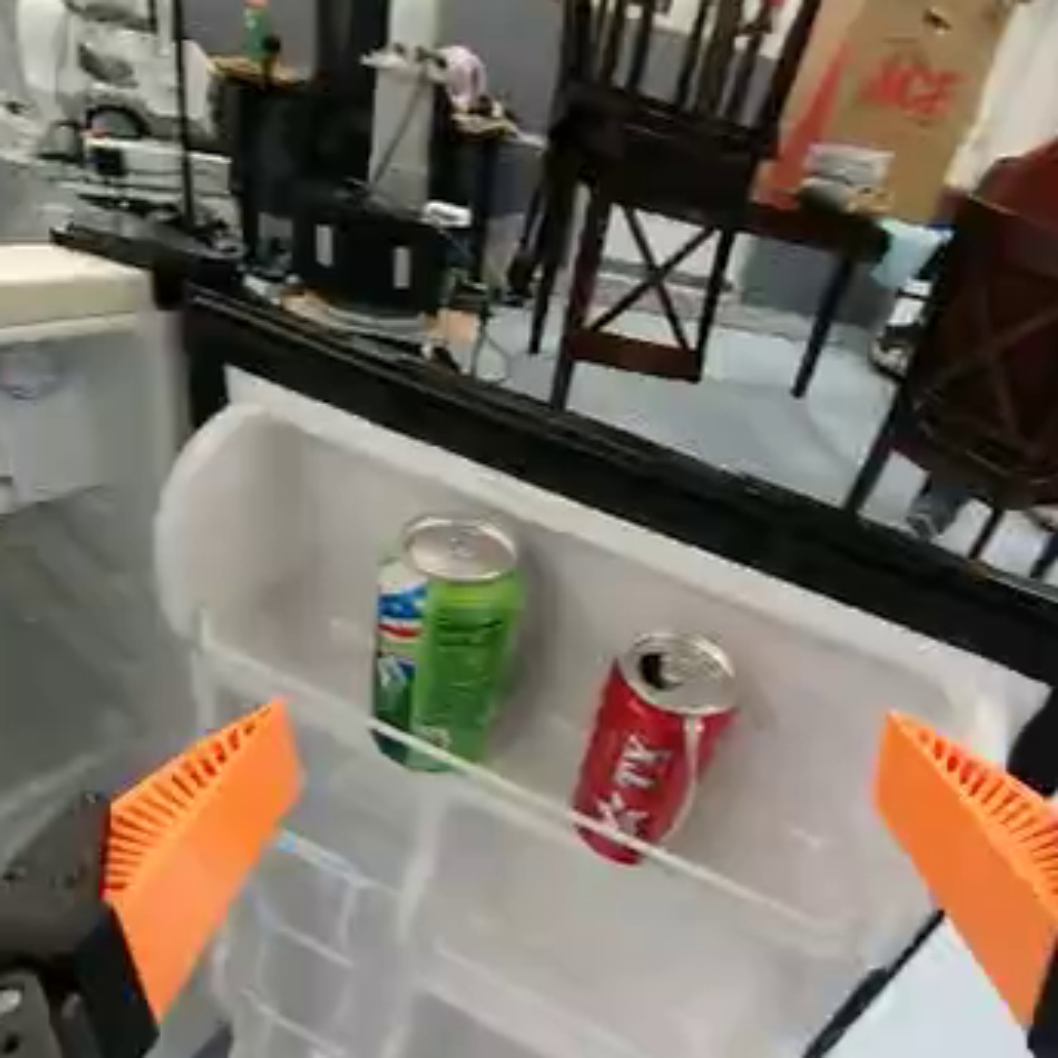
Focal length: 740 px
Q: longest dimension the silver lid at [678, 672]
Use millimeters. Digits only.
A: 49
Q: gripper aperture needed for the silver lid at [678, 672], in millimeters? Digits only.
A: 34
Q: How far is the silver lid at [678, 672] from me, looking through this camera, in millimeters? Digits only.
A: 324
